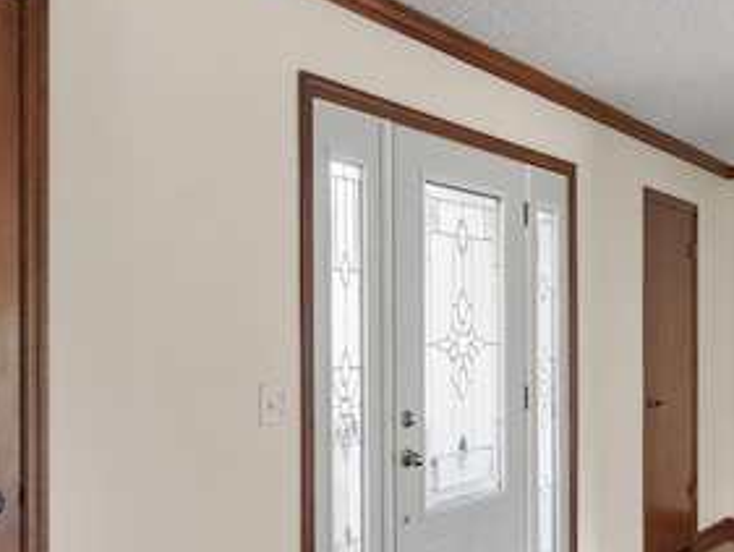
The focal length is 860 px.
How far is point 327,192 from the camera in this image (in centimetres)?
277

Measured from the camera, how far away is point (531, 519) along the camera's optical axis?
372cm

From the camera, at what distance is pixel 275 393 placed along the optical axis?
8.29 ft

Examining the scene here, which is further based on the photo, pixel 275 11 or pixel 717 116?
pixel 717 116

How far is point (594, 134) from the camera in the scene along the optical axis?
4355 millimetres

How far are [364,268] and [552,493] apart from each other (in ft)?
5.59

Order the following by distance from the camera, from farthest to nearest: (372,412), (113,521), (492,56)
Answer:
(492,56)
(372,412)
(113,521)

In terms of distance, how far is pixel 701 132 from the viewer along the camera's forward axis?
4.94 m

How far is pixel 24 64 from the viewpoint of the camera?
77.7 inches

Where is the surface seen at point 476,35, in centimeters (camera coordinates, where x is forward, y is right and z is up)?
(340, 41, 90)

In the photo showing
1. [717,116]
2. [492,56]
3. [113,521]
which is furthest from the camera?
[717,116]

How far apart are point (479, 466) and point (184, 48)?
1988 mm

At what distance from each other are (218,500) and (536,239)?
2.07 meters

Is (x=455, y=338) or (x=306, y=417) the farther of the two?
(x=455, y=338)

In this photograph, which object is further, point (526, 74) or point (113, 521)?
point (526, 74)

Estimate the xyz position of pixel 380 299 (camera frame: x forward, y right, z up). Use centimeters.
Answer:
(294, 4, -9)

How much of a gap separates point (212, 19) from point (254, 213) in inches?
21.4

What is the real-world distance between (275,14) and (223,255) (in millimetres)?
771

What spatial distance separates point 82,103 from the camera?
82.4 inches

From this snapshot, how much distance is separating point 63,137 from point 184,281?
478 millimetres

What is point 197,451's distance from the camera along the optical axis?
228 cm

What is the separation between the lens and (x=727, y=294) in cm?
584

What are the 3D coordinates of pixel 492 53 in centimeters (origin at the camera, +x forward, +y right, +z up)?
(355, 49, 87)
